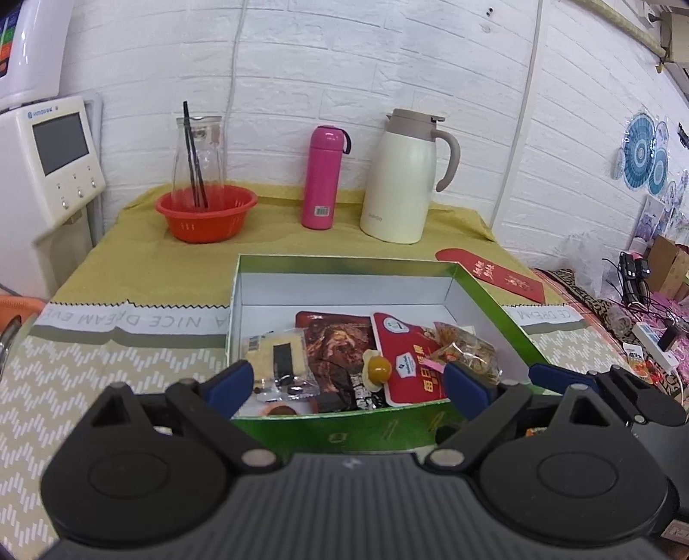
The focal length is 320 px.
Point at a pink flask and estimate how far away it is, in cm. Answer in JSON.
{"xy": [323, 177], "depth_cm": 56.8}
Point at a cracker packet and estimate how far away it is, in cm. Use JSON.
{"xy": [280, 358], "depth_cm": 27.7}
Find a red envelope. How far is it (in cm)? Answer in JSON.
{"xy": [495, 276], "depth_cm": 56.2}
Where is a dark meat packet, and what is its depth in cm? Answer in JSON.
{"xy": [336, 349], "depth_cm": 31.0}
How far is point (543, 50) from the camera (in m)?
0.543
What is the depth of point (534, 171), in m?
0.735
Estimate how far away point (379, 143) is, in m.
0.581
